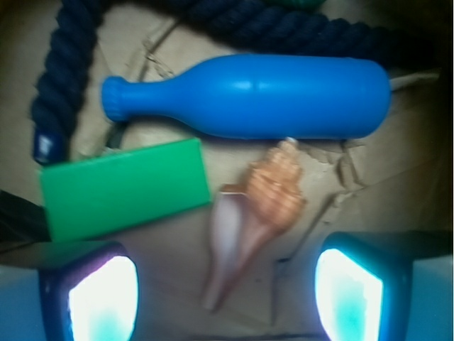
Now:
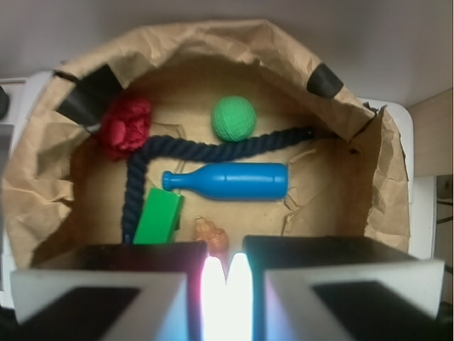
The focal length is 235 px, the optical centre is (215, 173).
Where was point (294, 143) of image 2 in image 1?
[392, 60]
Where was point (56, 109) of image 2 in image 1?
out of view
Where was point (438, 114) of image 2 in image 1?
out of view
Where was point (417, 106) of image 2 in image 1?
out of view
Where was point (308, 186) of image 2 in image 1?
[388, 152]
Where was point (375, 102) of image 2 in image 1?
out of view
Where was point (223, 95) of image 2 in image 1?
out of view
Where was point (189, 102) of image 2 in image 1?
out of view
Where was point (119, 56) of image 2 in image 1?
out of view
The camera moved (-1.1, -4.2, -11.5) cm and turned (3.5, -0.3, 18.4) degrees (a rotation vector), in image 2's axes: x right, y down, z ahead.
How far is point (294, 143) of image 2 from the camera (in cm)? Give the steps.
In image 1: (392, 60)
Lens distortion: too large to triangulate
Depth by eye ≈ 22.0 cm
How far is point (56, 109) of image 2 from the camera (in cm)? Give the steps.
In image 1: out of view, so can't triangulate
Depth by eye ≈ 12.3 cm
